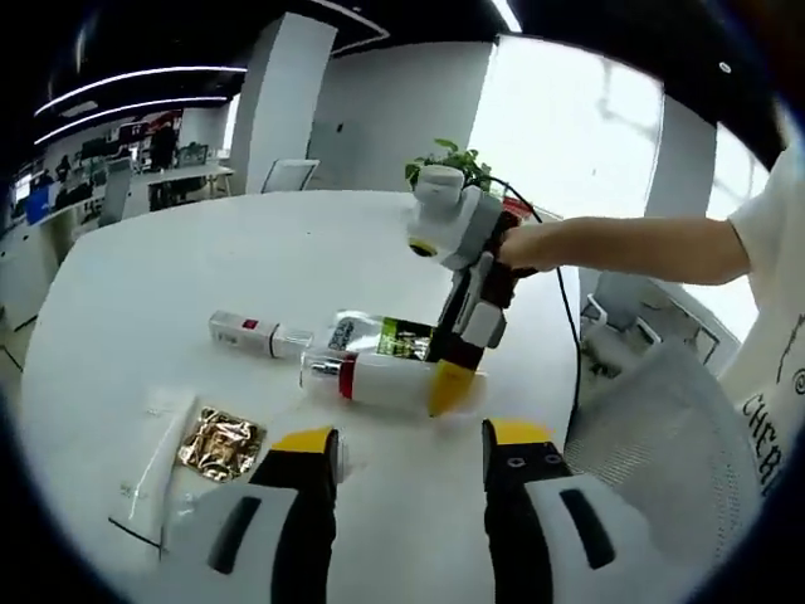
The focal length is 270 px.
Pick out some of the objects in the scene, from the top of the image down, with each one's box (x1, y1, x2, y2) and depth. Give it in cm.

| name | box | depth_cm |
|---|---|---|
| green potted plant | [405, 138, 492, 191] | 93.3 |
| gray mesh chair | [260, 160, 319, 193] | 106.1 |
| gray mesh chair | [581, 272, 662, 375] | 139.1 |
| white bottle | [299, 347, 486, 417] | 21.1 |
| gold foil package | [177, 406, 265, 482] | 14.6 |

